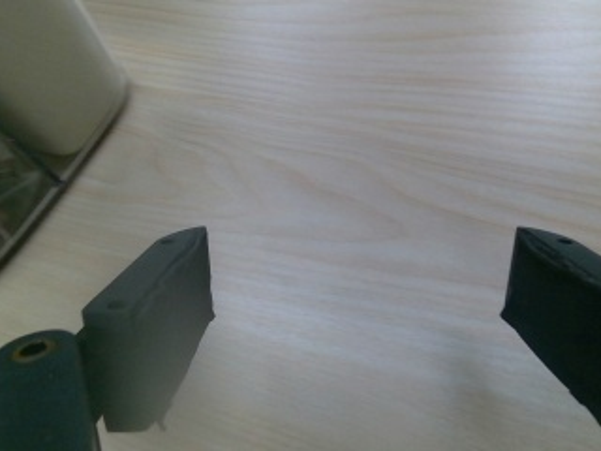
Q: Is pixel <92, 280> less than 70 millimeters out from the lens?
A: No.
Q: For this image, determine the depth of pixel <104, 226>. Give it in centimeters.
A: 17.4
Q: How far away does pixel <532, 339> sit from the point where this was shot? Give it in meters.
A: 0.086
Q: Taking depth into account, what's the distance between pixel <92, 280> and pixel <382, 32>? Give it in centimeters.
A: 18.0
